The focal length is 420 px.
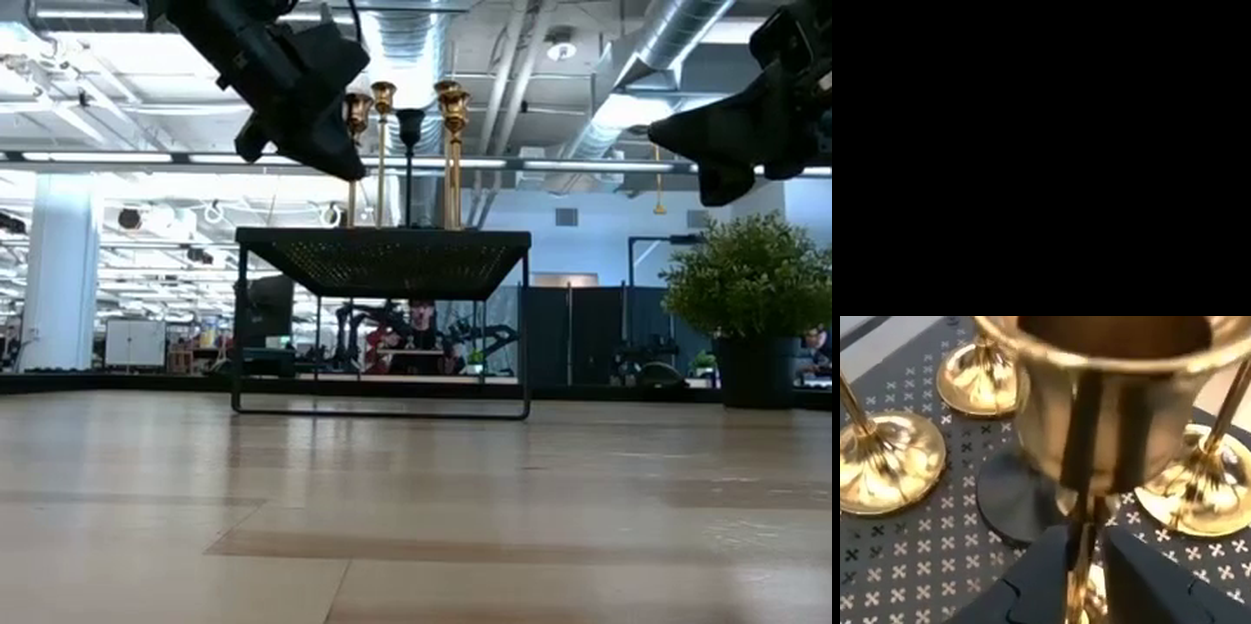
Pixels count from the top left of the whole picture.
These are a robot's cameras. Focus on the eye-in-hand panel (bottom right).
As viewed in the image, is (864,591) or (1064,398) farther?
(864,591)

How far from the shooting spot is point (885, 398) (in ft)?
0.875

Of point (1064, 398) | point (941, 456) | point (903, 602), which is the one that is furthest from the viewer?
point (941, 456)

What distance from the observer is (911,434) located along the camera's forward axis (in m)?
0.235

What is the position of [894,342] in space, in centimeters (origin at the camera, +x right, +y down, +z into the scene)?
(-69.7, -59.1, 193.4)

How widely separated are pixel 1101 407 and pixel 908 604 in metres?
0.163

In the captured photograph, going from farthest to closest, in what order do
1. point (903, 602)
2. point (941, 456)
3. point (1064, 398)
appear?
1. point (941, 456)
2. point (903, 602)
3. point (1064, 398)

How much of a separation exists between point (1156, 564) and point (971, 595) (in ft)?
0.441

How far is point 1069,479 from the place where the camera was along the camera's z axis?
83 mm

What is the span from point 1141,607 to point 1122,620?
15mm

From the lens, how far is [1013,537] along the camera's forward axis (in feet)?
0.653

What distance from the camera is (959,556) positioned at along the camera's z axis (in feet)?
0.672

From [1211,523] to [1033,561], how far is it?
151 mm

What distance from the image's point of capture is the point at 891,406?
0.862 feet

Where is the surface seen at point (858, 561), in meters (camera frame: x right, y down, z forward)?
(-0.092, 0.045, 0.203)

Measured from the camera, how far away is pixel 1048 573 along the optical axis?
3.03 inches

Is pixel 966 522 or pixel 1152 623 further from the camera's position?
pixel 966 522

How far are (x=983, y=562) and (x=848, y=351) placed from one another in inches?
78.67

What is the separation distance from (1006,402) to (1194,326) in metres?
0.176

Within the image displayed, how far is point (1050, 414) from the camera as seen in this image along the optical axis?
72mm

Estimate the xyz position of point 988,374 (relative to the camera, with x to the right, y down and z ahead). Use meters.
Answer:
(-0.035, -0.058, 0.254)

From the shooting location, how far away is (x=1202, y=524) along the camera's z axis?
20.6 centimetres
